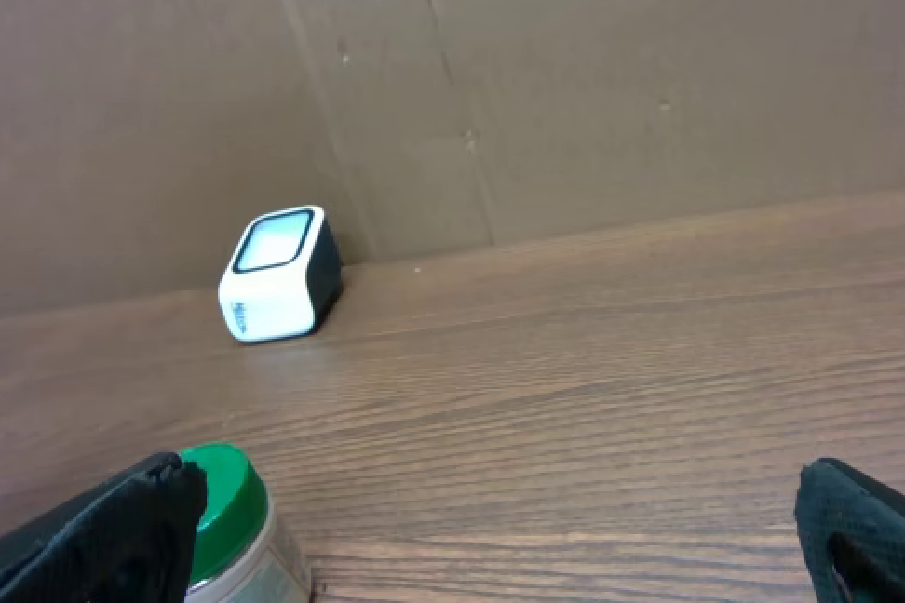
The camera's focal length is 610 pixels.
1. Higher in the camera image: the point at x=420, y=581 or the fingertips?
the fingertips
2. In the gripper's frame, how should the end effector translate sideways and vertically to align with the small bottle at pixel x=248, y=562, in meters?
0.112 left and 0.151 down
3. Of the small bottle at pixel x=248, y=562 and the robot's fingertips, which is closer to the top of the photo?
the robot's fingertips
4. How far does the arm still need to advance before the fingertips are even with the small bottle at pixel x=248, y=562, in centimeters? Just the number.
10.7
